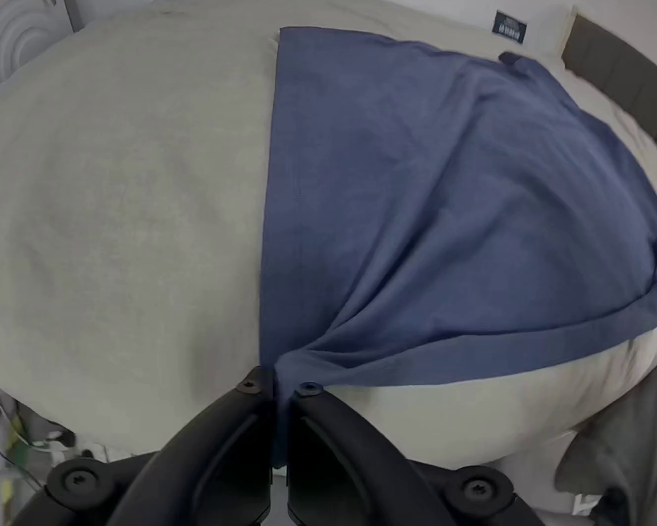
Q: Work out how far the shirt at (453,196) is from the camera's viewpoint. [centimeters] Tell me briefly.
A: Relative to the camera, the shirt at (453,196) sits at a depth of 19 cm.
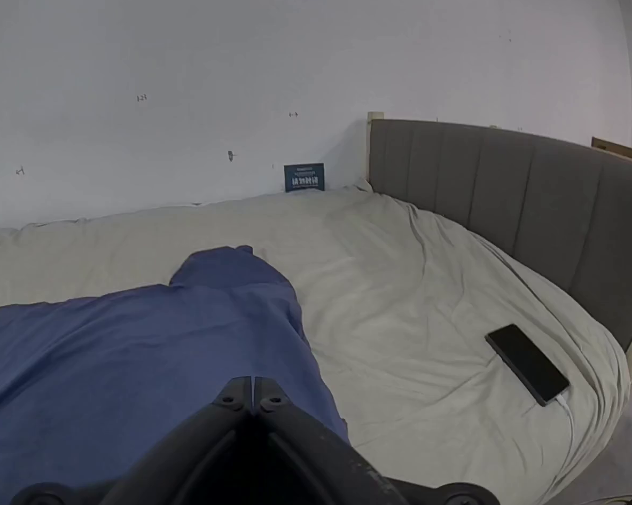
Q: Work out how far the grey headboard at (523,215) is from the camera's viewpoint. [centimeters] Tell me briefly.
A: Relative to the camera, the grey headboard at (523,215) sits at a depth of 54 cm.
